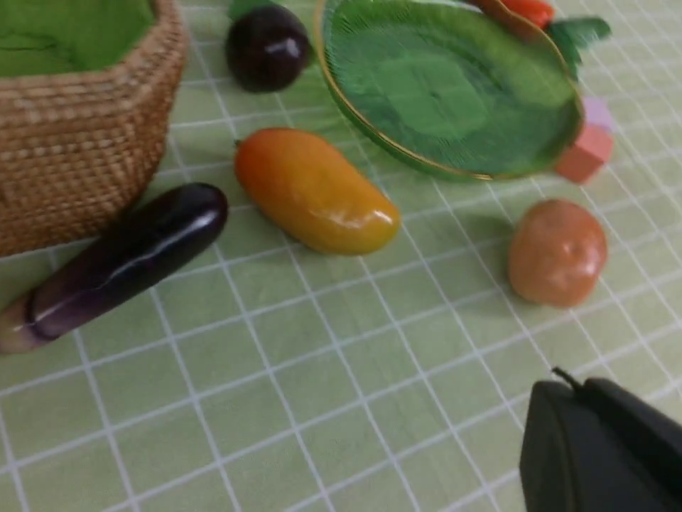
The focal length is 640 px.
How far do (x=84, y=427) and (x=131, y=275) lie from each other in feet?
0.275

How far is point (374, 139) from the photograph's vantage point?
0.477 metres

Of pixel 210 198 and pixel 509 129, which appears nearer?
pixel 210 198

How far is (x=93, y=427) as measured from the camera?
339 millimetres

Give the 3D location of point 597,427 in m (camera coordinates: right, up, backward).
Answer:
(0.038, -0.025, -0.095)

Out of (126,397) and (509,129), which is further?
(509,129)

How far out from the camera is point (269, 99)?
0.479 m

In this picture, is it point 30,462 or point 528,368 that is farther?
point 528,368

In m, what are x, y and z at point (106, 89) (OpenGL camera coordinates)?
(-0.105, 0.075, -0.286)

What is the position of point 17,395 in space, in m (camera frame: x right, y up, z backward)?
(-0.170, -0.073, -0.333)

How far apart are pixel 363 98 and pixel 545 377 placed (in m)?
0.251

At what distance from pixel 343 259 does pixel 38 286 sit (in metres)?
0.193

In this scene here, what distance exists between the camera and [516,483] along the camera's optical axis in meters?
0.409

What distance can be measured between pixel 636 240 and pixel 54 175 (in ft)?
1.440

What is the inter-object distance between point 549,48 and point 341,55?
0.188 metres

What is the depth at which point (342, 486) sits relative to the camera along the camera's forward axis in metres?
0.373

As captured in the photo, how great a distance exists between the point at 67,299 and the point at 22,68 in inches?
6.31

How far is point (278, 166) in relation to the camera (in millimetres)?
398

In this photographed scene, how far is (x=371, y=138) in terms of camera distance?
0.478 meters

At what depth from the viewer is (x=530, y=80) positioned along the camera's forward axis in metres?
0.571

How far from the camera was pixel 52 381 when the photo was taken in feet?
1.126
